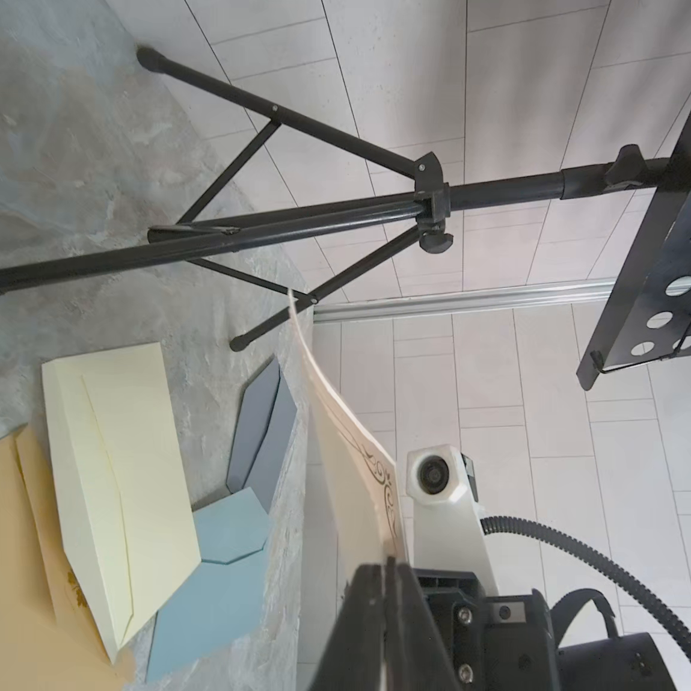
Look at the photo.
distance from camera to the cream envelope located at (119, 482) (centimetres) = 33.9
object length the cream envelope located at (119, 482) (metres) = 0.223
